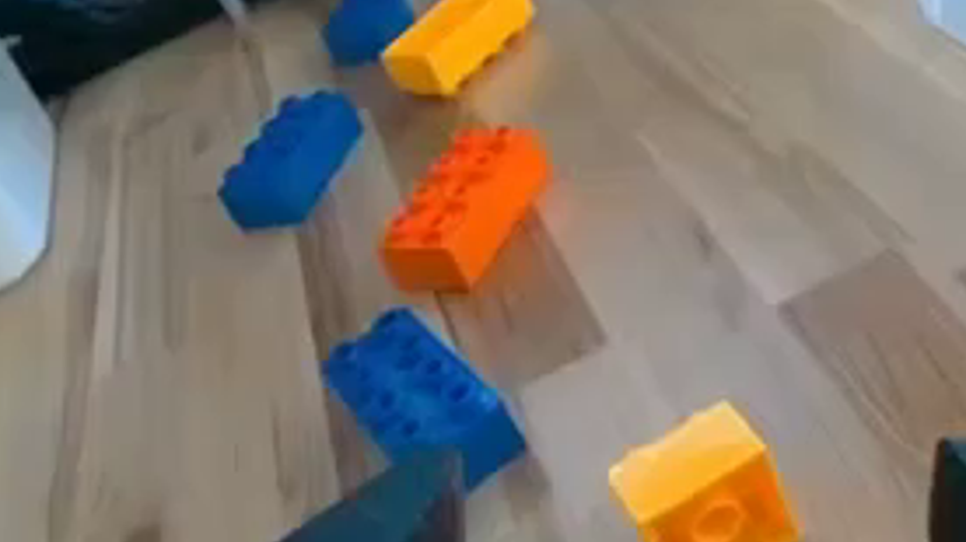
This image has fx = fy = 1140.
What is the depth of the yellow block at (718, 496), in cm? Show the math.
Actual span ~ 3.3 cm
Edge pixels: (643, 540), (776, 463)
Apparent span = sqrt((776 - 643)**2 + (540 - 463)**2) = 154 px
Distance = focal length * actual span / apparent span = 1140 * 3.3 / 154 = 24.4 cm
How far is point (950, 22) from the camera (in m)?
0.40
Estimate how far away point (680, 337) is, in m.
0.33
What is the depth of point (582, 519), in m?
0.29
